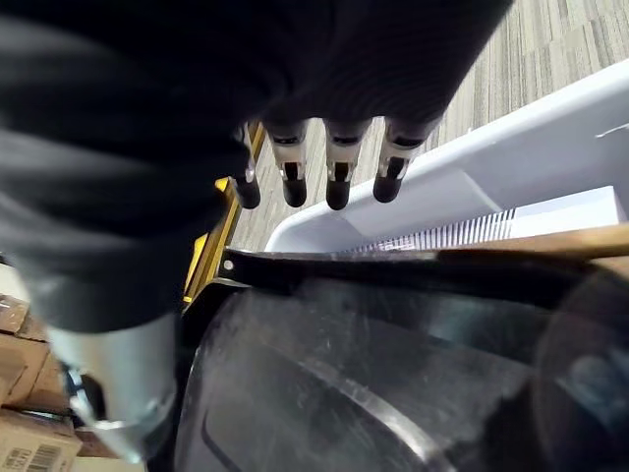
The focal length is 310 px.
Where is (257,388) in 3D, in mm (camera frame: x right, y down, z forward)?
(-21, 72, 167)

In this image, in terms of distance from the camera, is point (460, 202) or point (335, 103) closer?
point (335, 103)

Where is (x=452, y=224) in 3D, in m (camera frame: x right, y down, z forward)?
(0.141, -0.026, 0.285)

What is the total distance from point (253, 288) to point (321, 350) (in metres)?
0.067

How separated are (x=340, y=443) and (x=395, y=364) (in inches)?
1.54

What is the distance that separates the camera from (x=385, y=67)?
75mm

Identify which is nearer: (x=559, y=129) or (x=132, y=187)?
(x=132, y=187)

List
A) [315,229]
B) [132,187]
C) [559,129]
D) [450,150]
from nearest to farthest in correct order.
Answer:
1. [132,187]
2. [559,129]
3. [450,150]
4. [315,229]

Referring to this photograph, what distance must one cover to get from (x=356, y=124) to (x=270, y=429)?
138 mm

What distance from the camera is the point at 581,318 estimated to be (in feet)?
0.297

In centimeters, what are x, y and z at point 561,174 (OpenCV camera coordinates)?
(17.8, -5.3, 21.0)

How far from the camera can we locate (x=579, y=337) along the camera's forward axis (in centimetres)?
9.1

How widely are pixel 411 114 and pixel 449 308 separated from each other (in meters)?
0.068

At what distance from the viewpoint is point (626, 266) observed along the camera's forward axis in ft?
0.307

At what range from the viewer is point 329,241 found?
0.397 metres

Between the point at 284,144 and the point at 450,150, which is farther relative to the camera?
the point at 450,150

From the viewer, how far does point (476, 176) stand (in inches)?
9.61

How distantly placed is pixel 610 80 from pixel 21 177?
262 mm

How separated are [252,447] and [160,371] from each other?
0.351 feet

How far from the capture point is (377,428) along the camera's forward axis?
120 mm

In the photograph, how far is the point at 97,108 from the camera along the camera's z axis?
0.150ft

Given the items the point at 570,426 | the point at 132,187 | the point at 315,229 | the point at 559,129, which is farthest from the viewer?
the point at 315,229

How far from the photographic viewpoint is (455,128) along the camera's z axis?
895mm
